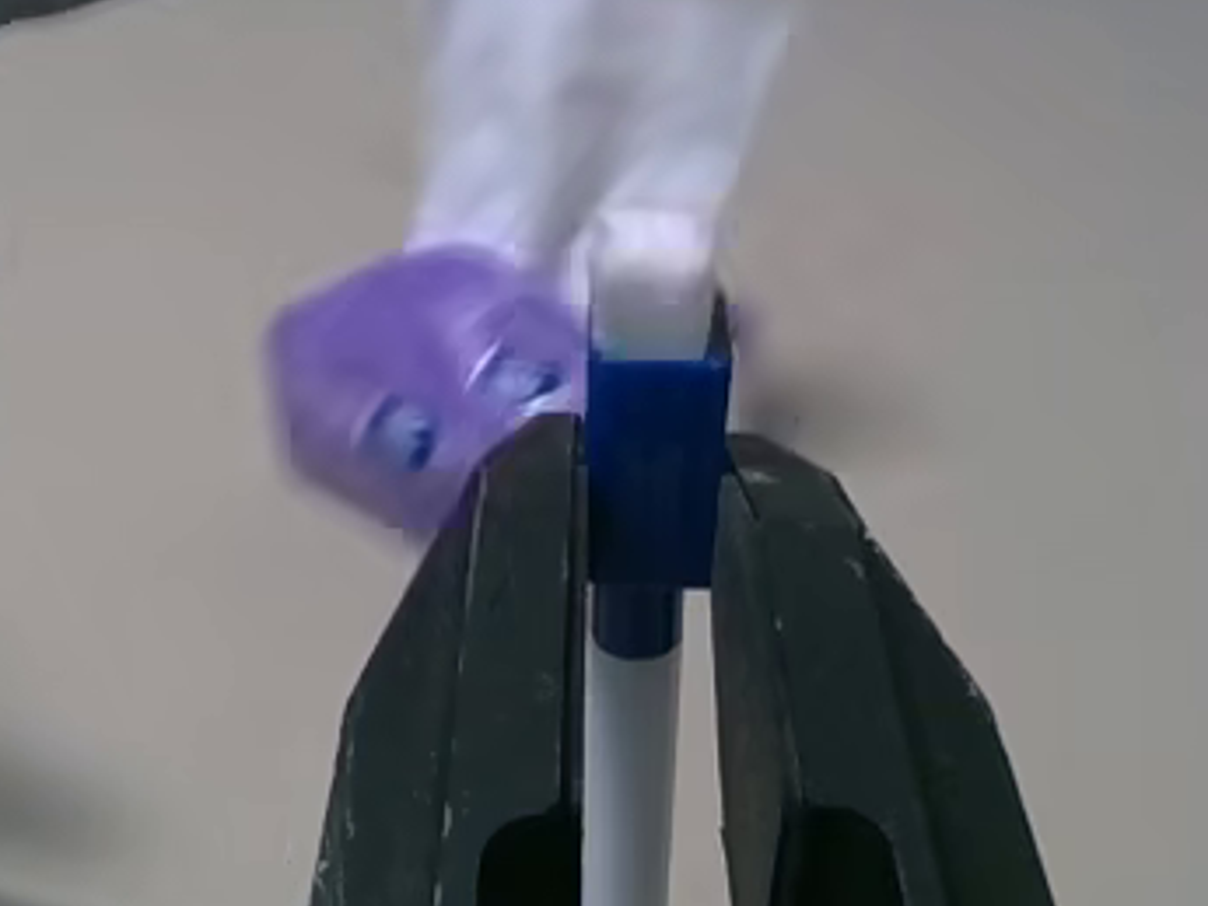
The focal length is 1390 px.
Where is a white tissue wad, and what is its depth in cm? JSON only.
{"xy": [596, 89], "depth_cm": 40.0}
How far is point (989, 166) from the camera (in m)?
0.663
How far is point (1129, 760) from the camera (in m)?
0.355
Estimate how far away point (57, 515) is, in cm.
45.4
